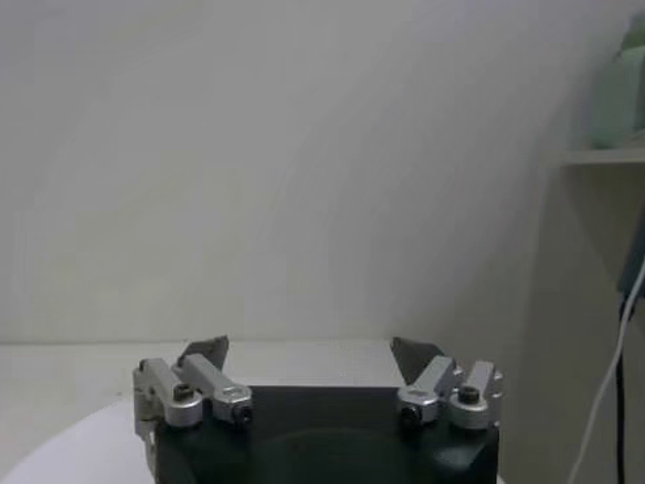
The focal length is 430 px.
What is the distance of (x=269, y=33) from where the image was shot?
1.894 feet

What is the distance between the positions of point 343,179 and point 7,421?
0.50 metres

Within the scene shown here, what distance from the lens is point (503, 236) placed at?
0.67 m

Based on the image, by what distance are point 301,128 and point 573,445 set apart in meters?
0.69

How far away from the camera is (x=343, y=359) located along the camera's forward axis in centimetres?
59.7

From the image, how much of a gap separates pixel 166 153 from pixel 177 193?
0.192 feet

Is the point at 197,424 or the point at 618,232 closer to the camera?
the point at 197,424

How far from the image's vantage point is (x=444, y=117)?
0.63m

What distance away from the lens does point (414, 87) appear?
2.017 ft

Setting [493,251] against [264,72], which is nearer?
[264,72]

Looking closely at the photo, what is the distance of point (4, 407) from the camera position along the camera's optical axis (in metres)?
0.45

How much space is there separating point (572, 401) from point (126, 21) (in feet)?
2.94

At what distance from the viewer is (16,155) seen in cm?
56.6

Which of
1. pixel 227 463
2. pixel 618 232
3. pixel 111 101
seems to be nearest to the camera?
pixel 227 463

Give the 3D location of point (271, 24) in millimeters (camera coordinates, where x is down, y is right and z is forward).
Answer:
(-293, -70, 575)

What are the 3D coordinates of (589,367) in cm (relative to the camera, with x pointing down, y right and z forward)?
(20.5, 43.5, 73.2)

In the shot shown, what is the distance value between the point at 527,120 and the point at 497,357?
0.37 metres

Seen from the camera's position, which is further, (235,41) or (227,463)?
(235,41)

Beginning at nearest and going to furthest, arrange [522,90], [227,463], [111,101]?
[227,463] → [111,101] → [522,90]

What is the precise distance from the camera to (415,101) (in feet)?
2.03

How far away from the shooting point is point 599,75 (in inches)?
25.38

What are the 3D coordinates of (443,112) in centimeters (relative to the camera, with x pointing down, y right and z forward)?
(-18.4, 17.1, 62.6)

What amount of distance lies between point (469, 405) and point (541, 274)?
61.4 cm
